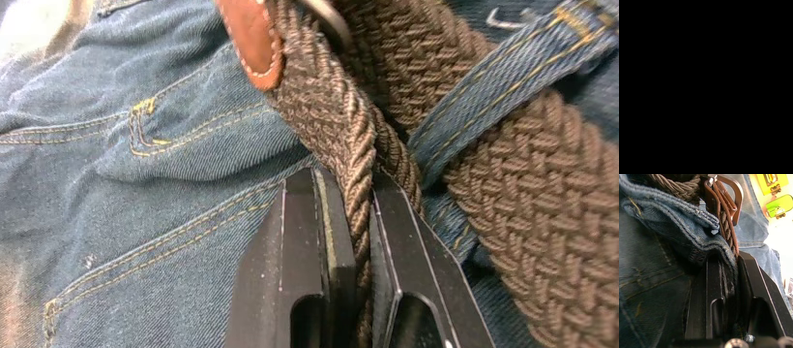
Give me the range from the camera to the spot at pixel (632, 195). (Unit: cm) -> 6.7 centimetres
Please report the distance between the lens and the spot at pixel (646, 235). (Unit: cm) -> 10.1 centimetres
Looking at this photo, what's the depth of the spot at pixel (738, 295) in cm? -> 6.9 centimetres
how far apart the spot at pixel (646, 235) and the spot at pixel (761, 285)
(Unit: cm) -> 8.2 centimetres
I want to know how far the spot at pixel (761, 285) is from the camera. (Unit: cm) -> 6.2 centimetres
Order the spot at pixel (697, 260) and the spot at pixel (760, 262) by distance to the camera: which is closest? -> The spot at pixel (697, 260)
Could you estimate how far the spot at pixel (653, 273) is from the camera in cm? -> 9.7 centimetres
